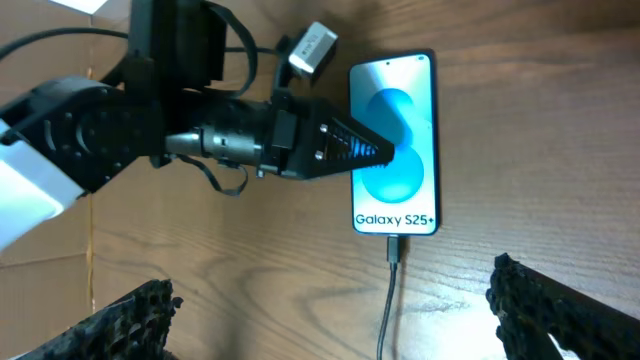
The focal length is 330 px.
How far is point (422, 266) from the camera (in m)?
0.291
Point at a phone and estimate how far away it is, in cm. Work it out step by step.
Position in the image: (392, 83)
Opposite edges: (392, 57), (395, 233)
Size in the image = √((395 − 392)² + (233 − 57)²) = 176 px
True size ≈ 16.2 cm
Distance from the camera = focal length × true size ÷ size in the image = 330 × 16.2 ÷ 176 = 30.4 cm
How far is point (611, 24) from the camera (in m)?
0.211
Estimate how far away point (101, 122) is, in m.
0.207
